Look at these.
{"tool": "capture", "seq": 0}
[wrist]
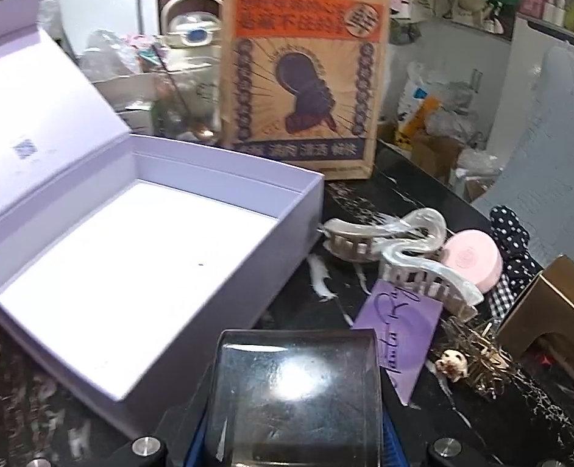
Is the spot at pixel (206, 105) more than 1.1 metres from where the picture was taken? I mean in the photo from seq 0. no
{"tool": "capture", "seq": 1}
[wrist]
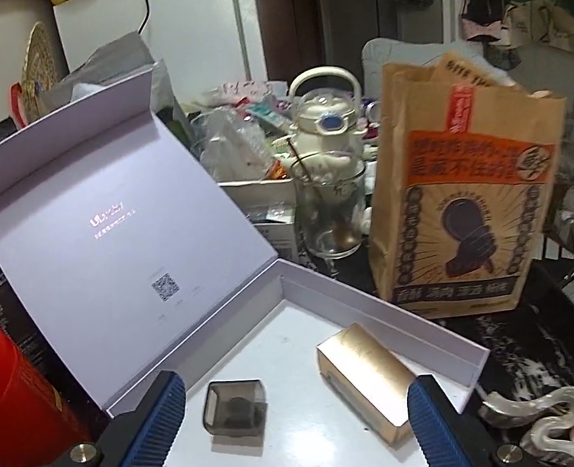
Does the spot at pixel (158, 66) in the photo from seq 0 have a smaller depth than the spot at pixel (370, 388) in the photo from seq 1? no
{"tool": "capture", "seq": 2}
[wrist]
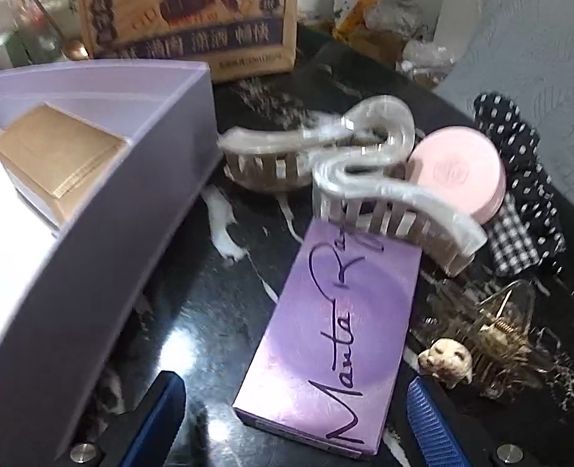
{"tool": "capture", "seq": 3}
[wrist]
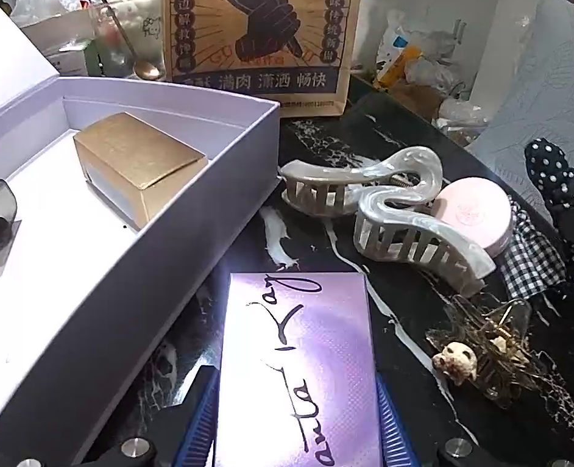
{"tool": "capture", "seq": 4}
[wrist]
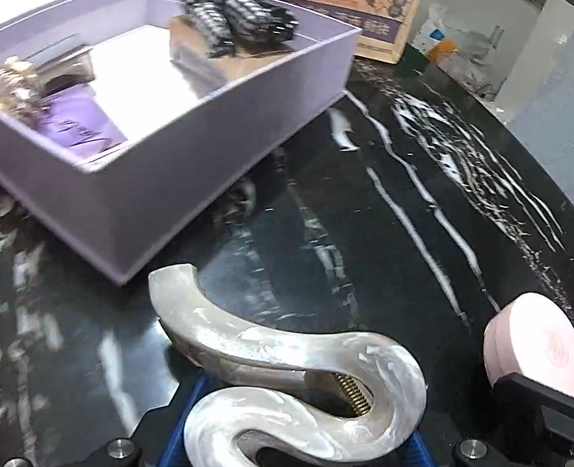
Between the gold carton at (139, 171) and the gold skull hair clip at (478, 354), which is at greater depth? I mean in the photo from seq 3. the gold carton
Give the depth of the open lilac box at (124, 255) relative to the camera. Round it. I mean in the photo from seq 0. 0.29 metres
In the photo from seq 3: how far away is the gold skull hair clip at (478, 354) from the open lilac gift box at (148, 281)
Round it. 0.14 metres
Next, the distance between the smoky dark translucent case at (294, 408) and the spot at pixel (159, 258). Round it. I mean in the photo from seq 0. 0.24 metres
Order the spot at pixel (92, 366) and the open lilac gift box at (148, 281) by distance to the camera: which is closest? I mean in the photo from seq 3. the spot at pixel (92, 366)
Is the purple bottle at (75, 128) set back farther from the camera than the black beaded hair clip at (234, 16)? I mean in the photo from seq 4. no
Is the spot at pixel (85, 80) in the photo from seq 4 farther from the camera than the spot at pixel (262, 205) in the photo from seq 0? no
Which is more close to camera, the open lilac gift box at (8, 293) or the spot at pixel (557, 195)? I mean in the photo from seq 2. the open lilac gift box at (8, 293)
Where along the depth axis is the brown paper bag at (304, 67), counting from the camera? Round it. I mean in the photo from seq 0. 0.32 metres
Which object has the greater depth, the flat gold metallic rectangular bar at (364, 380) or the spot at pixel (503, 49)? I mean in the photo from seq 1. the spot at pixel (503, 49)
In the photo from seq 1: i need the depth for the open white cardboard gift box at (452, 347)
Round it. 0.28 metres
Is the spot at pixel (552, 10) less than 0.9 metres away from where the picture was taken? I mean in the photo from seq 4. no
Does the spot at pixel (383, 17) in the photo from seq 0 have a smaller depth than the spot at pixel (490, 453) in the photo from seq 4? no
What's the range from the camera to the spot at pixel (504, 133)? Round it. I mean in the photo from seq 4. 0.32 metres
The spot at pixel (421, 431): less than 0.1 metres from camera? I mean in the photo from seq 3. yes
